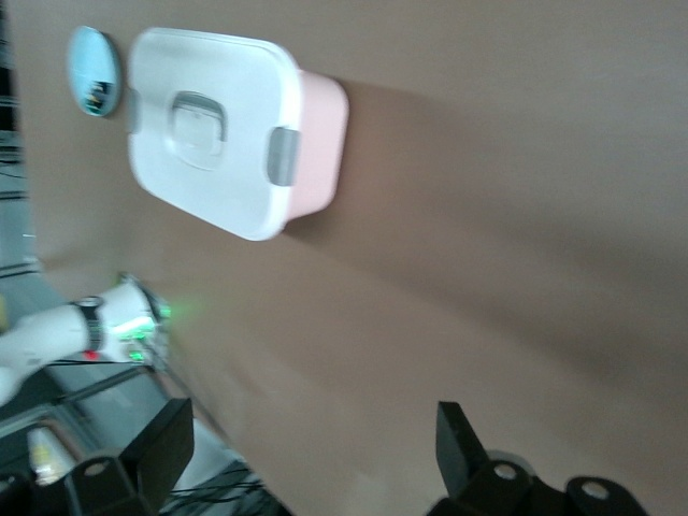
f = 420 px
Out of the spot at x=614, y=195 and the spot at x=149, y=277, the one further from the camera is the spot at x=149, y=277.
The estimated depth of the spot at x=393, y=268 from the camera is 601 millimeters.
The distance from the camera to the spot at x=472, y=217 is 521 millimeters.
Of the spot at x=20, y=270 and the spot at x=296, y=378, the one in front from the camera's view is the spot at x=296, y=378.
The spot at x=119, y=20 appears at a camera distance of 867 millimeters.
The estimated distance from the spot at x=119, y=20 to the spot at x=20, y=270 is 1061 millimeters.
